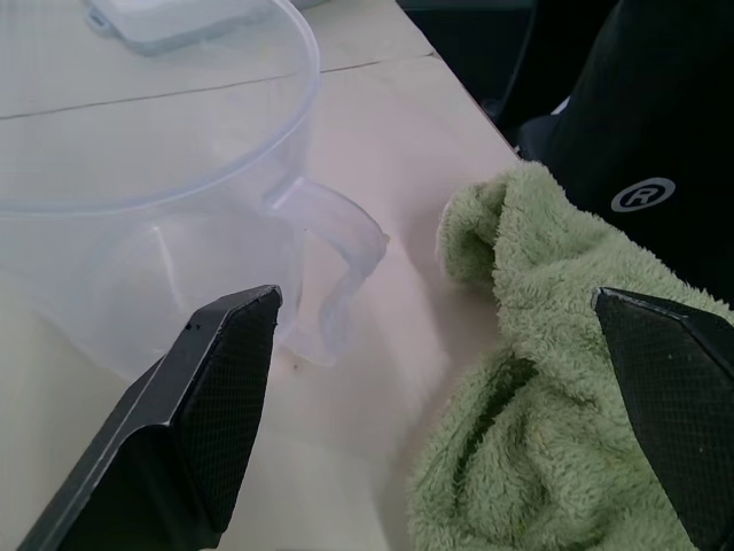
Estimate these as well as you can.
1. how far away is the spot at (x=639, y=327) from the camera in this shot
8.4 cm.
2. Which has more distance from the camera: the spot at (x=653, y=455) or the spot at (x=645, y=184)?
The spot at (x=645, y=184).
3. Which is closer to where the photo was taken from, the spot at (x=484, y=475) or the spot at (x=514, y=176)?
The spot at (x=484, y=475).
